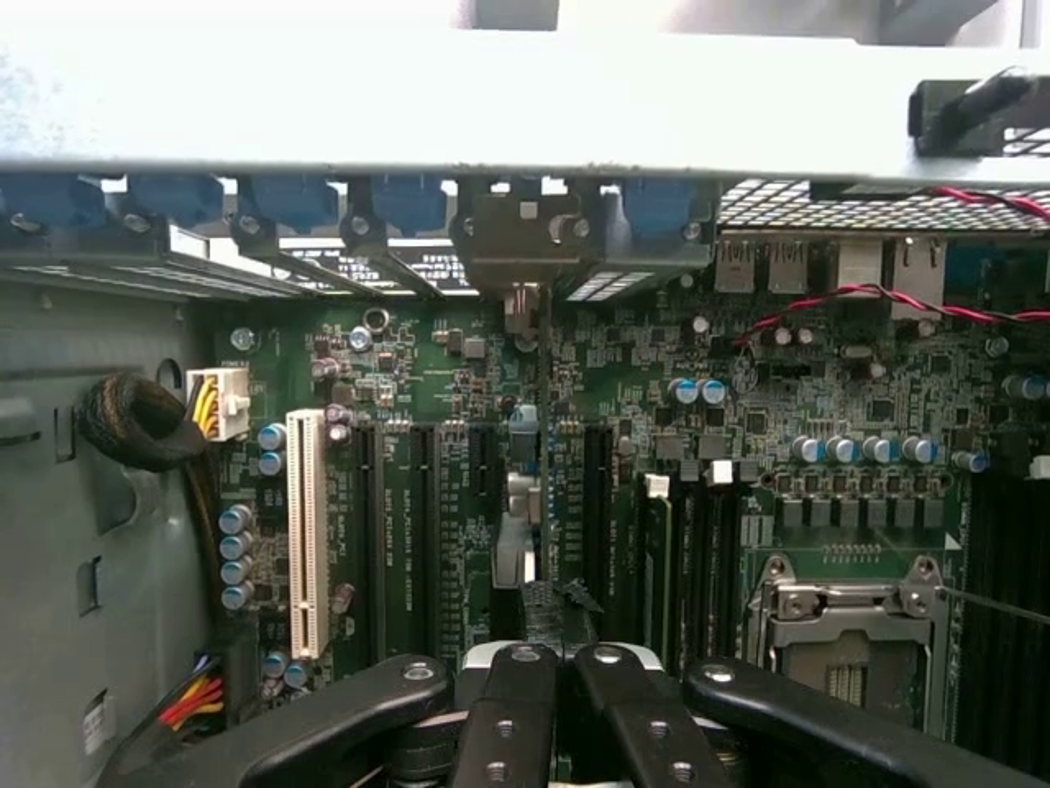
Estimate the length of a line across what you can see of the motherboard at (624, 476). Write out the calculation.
True size ≈ 27.4 cm
Endpoints: (221, 455), (970, 494)
Size in pixels = √((970 - 221)² + (494 - 455)²) = 750 px
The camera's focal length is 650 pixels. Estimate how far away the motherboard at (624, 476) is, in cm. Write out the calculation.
Distance = focal length · true size / size in pixels = 650 · 27.4 / 750 = 23.7 cm
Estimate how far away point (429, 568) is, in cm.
23.4
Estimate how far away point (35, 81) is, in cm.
7.6
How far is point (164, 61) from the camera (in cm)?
7.6
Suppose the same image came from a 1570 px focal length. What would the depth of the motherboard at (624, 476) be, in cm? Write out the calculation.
Distance = focal length · true size / size in pixels = 1570 · 27.4 / 750 = 57.4 cm
